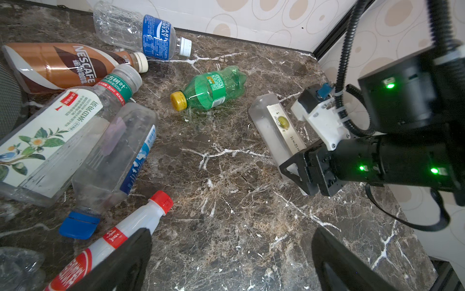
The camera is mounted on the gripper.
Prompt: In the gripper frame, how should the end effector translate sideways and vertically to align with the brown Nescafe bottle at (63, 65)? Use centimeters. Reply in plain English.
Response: To line the gripper up with the brown Nescafe bottle at (63, 65) in its own frame, it should move 22.1 cm left and 7.9 cm up.

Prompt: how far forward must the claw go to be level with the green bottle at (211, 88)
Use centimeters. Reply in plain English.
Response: The axial distance from the jaws to the green bottle at (211, 88) is 24.3 cm.

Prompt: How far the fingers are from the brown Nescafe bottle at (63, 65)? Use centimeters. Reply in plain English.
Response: The separation between the fingertips and the brown Nescafe bottle at (63, 65) measures 29.6 cm.

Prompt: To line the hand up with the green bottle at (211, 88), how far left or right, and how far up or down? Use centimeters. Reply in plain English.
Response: Aligning the claw with the green bottle at (211, 88) in the gripper's frame takes 3.0 cm left and 4.3 cm up.

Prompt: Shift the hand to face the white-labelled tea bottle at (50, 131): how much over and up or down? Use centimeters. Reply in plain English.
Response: The sideways and vertical offset from the gripper's axis to the white-labelled tea bottle at (50, 131) is 19.5 cm left and 2.1 cm up.

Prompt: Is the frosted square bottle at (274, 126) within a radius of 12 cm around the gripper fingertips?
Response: No.

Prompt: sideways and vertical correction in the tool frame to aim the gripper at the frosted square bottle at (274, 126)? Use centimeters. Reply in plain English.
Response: To center the frosted square bottle at (274, 126) on the tool axis, the gripper moves 9.3 cm right and 2.8 cm down.

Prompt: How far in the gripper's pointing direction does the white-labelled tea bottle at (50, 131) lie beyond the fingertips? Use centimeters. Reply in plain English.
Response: Counting only the direction the gripper points, the white-labelled tea bottle at (50, 131) is ahead of the jaw tips by 10.7 cm.

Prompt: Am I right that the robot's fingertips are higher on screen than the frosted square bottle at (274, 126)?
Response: No.

